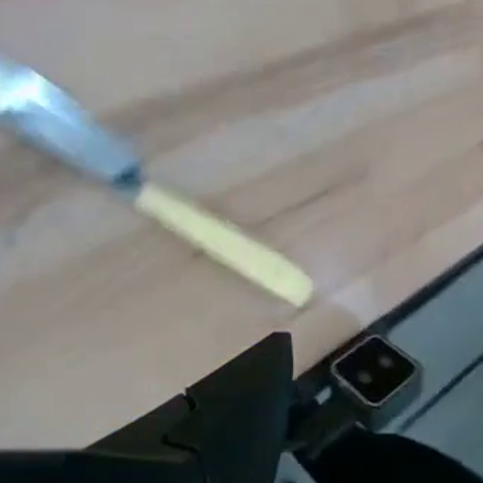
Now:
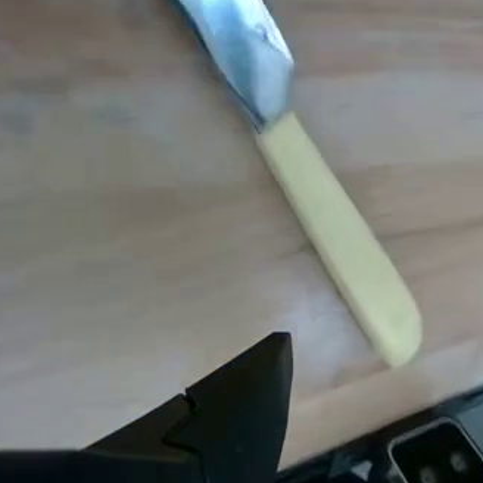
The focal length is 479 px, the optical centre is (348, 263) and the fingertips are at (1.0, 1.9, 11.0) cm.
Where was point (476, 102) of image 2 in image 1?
[273, 128]
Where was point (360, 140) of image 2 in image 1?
[205, 179]
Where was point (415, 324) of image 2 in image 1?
[303, 275]
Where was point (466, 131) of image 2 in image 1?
[276, 146]
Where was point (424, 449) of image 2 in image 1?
[358, 360]
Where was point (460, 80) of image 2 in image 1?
[254, 120]
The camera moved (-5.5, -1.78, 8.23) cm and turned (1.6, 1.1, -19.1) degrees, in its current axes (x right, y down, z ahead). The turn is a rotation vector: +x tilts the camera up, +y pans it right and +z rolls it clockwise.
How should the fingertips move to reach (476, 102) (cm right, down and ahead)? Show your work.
Same point in image 1: (273, 128)
Lens distortion: small
With the camera's turn undone = (273, 128) rotated by (-1.6, -1.1, 19.1) degrees = (310, 123)
Parallax in x = 310 − 476 = -166 px
Pixels from centre = 310 − 348 = -38 px
Depth = (focal length × move right − pixels from centre × move ahead) / parallax = (479 × (-5.5) − (-38) × 8.23) / (-166) = (-2634.5 − (-312.74)) / (-166) = -2321.76 / (-166) = 14.0 cm
Right of the camera = (x − centre x) × depth / focal length = (476 − 348) × 14.0 / 479 = 3.7 cm
Down from the camera = (y − centre y) × depth / focal length = (102 − 263) × 14.0 / 479 = -4.7 cm
From the fingertips = (right, down, depth) − fingertips = (3.7, -4.7, 14.0) − (1.0, 1.9, 11.0) = (2.7, -6.6, 3.0) cm
If I closed now, would that point be between the fingertips? no
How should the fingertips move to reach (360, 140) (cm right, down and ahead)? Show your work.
Same point in image 1: (205, 179)
Lens distortion: small
With the camera's turn undone = (205, 179) rotated by (-1.6, -1.1, 19.1) degrees = (229, 149)
Parallax in x = 229 − 360 = -131 px
Pixels from centre = 229 − 348 = -119 px
Depth = (focal length × move right − pixels from centre × move ahead) / parallax = (479 × (-5.5) − (-119) × 8.23) / (-131) = (-2634.5 − (-979.37)) / (-131) = -1655.13 / (-131) = 12.6 cm
Right of the camera = (x − centre x) × depth / focal length = (360 − 348) × 12.6 / 479 = 0.3 cm
Down from the camera = (y − centre y) × depth / focal length = (140 − 263) × 12.6 / 479 = -3.2 cm
From the fingertips = (right, down, depth) − fingertips = (0.3, -3.2, 12.6) − (1.0, 1.9, 11.0) = (-0.7, -5.1, 1.6) cm
If I closed now, would that point be between the fingertips? no
